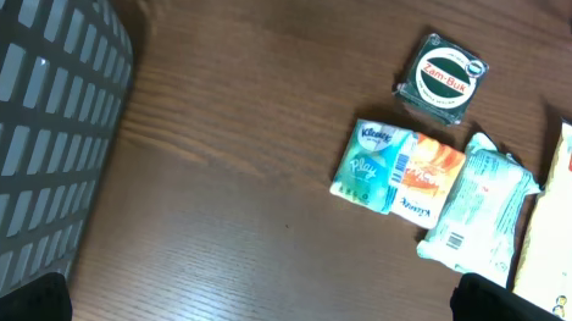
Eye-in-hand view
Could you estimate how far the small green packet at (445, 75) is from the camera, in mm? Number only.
360
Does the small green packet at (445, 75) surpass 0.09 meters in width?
no
